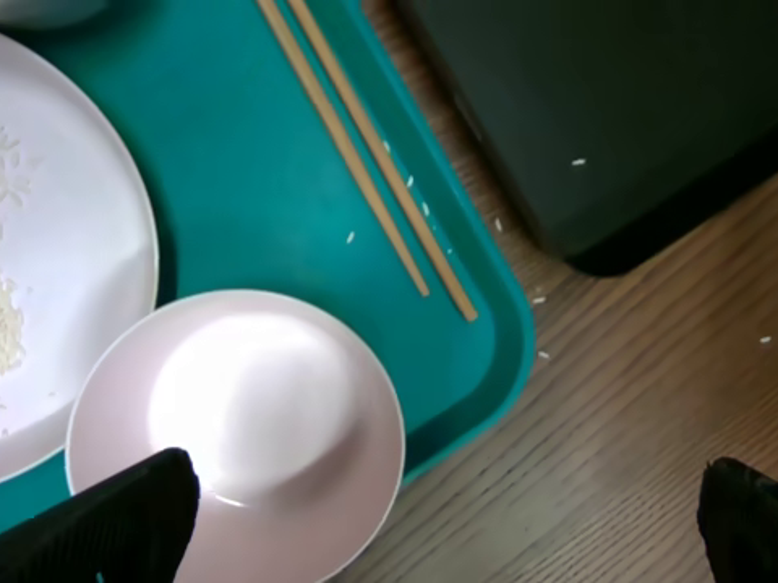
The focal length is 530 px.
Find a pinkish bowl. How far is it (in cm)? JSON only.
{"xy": [239, 429], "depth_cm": 23.3}
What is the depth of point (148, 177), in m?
0.226
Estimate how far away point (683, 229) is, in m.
0.233
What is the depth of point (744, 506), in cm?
8.2
